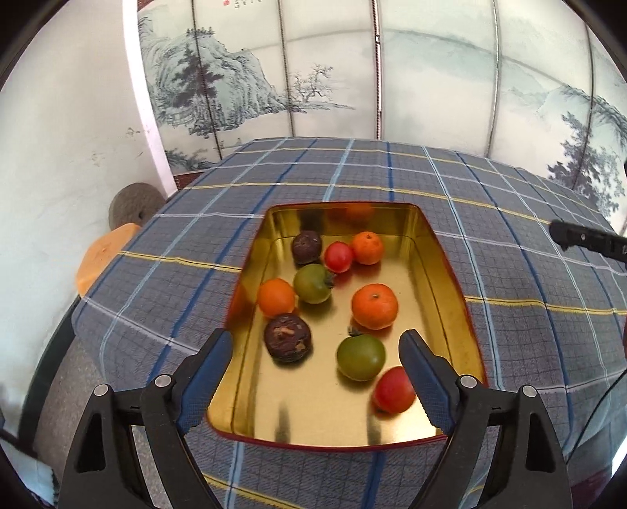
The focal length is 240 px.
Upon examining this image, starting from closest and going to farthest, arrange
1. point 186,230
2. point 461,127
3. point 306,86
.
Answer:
point 186,230
point 461,127
point 306,86

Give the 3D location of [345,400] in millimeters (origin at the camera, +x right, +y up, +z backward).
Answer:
(24, -103, -162)

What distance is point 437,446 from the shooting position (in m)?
0.122

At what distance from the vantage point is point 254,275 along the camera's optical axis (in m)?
0.226

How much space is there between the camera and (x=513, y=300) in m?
0.203

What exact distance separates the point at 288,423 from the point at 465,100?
3.654ft

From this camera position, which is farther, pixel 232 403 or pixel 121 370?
pixel 121 370

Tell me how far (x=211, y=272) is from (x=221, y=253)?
0.035 metres

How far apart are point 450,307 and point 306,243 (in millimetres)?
158

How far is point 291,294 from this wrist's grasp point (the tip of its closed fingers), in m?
0.082

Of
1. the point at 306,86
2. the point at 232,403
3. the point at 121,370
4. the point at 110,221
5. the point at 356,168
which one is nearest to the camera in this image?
the point at 232,403

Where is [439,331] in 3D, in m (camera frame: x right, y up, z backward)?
(0.115, -0.061, -0.193)

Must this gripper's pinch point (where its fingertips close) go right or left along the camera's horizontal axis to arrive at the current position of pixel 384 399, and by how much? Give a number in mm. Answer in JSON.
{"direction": "right", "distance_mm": 48}

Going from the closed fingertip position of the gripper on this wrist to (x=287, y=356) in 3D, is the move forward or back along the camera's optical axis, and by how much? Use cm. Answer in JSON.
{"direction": "forward", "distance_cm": 4.5}

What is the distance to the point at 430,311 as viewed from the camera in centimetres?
21.0

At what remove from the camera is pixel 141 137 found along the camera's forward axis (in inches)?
47.10

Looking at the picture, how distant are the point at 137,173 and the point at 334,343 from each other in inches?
70.51

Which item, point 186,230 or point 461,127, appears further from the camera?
point 461,127

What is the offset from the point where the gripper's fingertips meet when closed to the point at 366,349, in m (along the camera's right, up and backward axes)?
(0.036, -0.024, -0.026)

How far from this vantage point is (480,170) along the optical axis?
470 millimetres

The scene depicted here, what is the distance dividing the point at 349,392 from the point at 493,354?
0.140 metres

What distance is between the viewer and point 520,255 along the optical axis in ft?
0.827

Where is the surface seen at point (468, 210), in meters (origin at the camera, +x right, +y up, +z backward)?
(0.255, 0.090, -0.334)

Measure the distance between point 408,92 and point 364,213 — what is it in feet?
2.700

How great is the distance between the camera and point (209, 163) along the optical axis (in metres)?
1.380

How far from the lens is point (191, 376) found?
7.1cm

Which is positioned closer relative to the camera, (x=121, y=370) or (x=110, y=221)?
(x=121, y=370)
